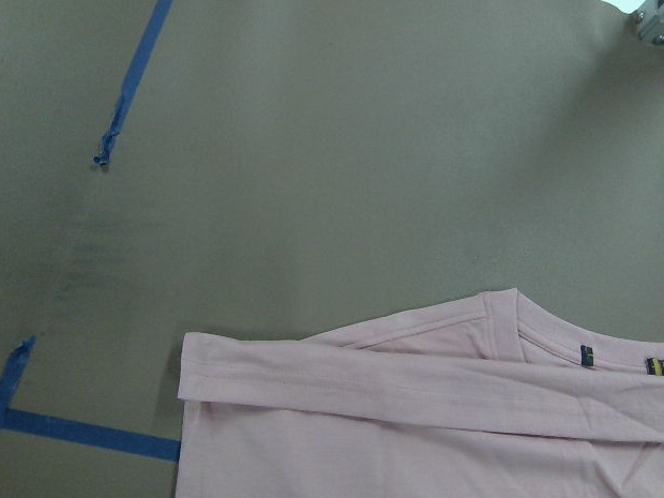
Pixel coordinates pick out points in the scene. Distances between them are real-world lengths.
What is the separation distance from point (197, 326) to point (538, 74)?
316mm

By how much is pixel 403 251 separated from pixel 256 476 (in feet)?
0.515

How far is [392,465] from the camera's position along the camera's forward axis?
0.894ft

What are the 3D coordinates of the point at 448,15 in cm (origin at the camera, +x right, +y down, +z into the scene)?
(9.2, -18.5, 39.3)

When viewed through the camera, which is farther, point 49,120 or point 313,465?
point 49,120

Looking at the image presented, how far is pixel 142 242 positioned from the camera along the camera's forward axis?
295 mm

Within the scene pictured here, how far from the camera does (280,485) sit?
26.1cm

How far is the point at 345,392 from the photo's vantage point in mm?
280

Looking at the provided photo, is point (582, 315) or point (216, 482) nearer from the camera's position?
point (216, 482)

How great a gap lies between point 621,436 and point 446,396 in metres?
0.114

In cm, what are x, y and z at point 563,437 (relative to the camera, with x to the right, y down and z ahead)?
(13.9, 11.3, 29.6)

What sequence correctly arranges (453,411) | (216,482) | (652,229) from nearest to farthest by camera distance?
(216,482)
(453,411)
(652,229)

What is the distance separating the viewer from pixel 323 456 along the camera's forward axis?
0.269 m

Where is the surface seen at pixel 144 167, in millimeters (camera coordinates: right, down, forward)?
(-117, -51, 311)

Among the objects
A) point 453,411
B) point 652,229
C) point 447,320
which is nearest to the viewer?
point 453,411

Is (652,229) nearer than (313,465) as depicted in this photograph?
No

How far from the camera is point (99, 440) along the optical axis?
25.7cm

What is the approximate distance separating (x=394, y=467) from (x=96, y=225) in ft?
0.719

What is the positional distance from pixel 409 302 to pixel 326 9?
23.0 centimetres

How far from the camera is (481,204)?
0.341 m

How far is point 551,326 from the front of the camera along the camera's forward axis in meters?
0.319

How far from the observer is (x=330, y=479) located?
265mm

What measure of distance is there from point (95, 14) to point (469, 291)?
0.314m
